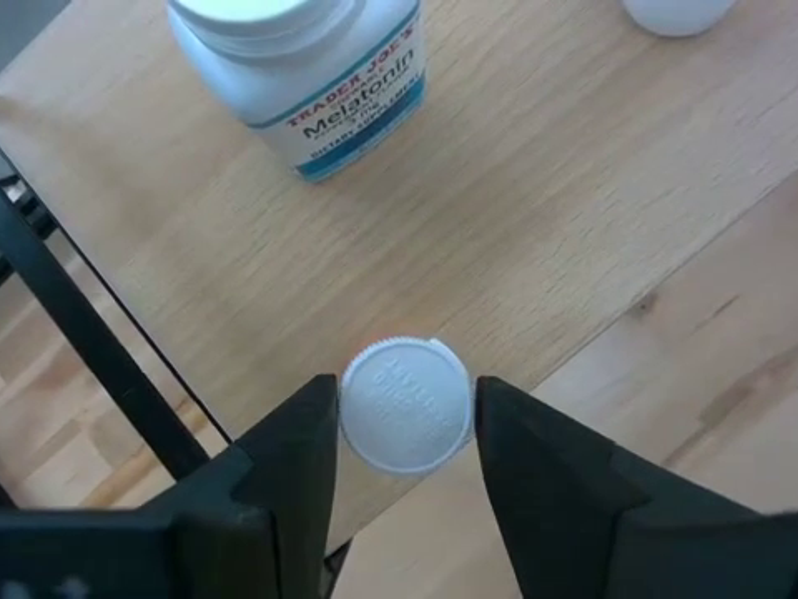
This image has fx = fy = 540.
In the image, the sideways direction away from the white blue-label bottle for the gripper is right.
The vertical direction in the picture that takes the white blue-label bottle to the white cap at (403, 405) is down.
